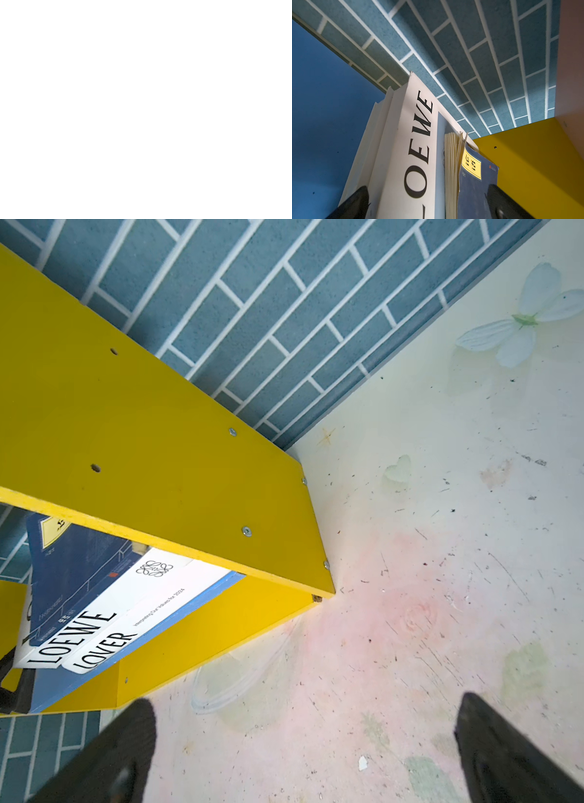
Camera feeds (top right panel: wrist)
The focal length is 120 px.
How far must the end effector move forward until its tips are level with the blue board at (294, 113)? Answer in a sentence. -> Counting only the direction the gripper points, the blue board at (294, 113) is ahead of the jaw tips by 2.2in.
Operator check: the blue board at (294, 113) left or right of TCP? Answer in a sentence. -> Relative to the end effector, the blue board at (294, 113) falls on the left.
